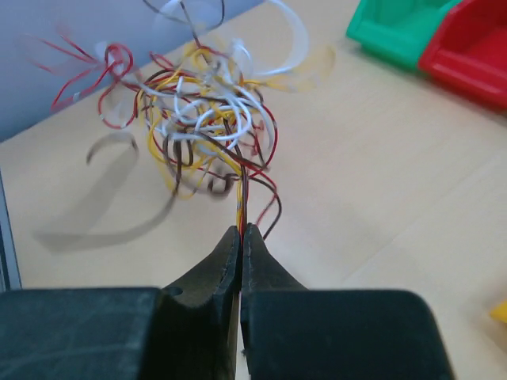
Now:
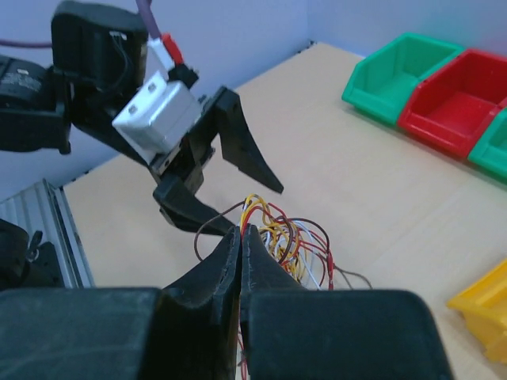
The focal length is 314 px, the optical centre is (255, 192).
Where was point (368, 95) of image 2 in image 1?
[381, 28]
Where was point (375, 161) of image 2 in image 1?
[388, 114]
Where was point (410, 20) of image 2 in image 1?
out of view
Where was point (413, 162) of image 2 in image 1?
[438, 116]
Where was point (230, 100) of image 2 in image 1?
moved
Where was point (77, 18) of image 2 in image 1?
moved
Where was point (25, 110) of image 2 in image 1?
moved
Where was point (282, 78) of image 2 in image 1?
[272, 15]
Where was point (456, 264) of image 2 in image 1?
[499, 255]
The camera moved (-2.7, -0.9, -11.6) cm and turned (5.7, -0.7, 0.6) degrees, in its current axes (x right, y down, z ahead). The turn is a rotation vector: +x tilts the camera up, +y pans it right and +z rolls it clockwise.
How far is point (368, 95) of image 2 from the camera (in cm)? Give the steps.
Match in image 1: (381, 28)
Lens distortion: small
With the camera's turn undone = (381, 28) rotated by (-5.7, 0.7, -0.6) degrees = (378, 64)
Shift in y = 64 - 95 = -31 px
Pixels from centre = 64 - 192 = -128 px
Depth = (focal length × move down - pixels from centre × move ahead) / shift = (314 × (-0.9) - (-128) × (-11.6)) / (-31) = (-282.6 - 1484.8) / (-31) = -1767.4 / (-31) = 57.0 cm
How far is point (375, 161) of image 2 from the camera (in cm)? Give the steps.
Match in image 1: (388, 114)
Lens distortion: small
With the camera's turn undone = (388, 114) rotated by (-5.7, 0.7, -0.6) degrees = (389, 145)
Shift in y = 145 - 161 = -16 px
Pixels from centre = 145 - 192 = -47 px
Depth = (focal length × move down - pixels from centre × move ahead) / shift = (314 × (-0.9) - (-47) × (-11.6)) / (-16) = (-282.6 - 545.2) / (-16) = -827.8 / (-16) = 51.7 cm
